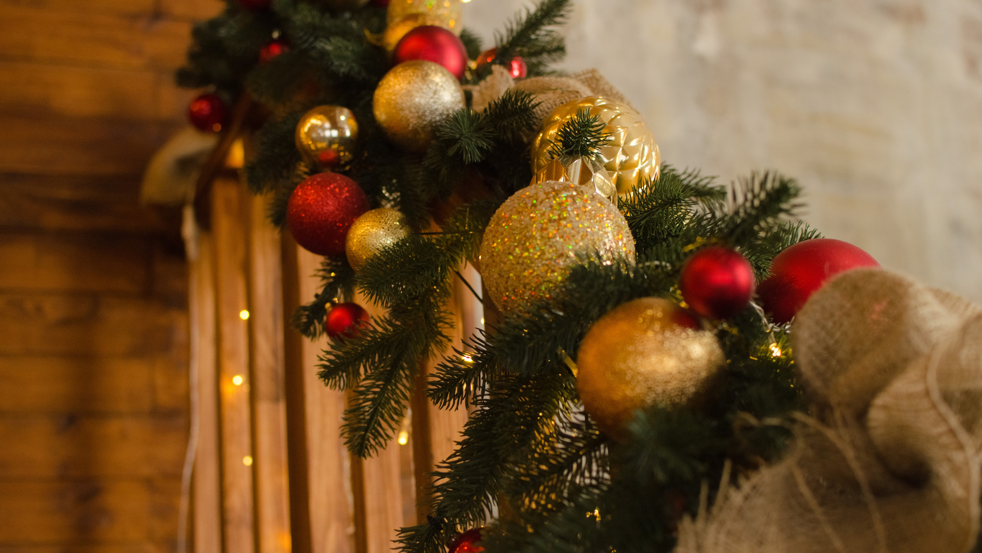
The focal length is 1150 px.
(1) Along whichever side is longest, how long is the gold glitter bauble at pixel x=549, y=240? Answer in centimeters. Reply in plain English.
Solution: That's around 7.8 cm.
(2) How far off is the gold glitter bauble at pixel x=549, y=240 from whoever took this picture? Answer in centimeters. Reply in plain English.
Solution: About 59.6 cm.
